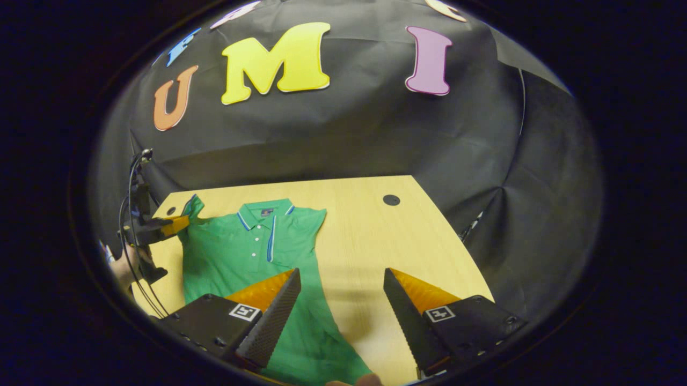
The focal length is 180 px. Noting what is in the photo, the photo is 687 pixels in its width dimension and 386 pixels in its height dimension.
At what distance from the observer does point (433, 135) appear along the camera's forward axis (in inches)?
20.14

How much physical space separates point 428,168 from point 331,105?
44.5 centimetres

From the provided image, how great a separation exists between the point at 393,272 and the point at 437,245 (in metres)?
0.324

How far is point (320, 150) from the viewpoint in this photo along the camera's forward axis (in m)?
0.536

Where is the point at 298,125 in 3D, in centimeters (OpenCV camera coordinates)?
(-13.5, -24.0, 45.8)

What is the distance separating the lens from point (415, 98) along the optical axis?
1.357ft

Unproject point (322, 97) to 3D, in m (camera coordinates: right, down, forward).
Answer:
(-0.062, -0.317, 0.405)

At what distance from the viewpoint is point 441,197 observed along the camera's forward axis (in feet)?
2.131

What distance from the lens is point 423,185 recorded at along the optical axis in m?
0.659

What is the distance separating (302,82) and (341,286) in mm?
573

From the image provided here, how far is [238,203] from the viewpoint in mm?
502

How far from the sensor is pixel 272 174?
578mm

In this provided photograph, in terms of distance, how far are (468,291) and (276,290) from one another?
0.399 meters

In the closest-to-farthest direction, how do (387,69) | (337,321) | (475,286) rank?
(337,321), (475,286), (387,69)

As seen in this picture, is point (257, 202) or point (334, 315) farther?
point (257, 202)

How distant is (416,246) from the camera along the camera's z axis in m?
0.384

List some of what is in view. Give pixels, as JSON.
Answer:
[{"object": "sleeve", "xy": [191, 206]}]
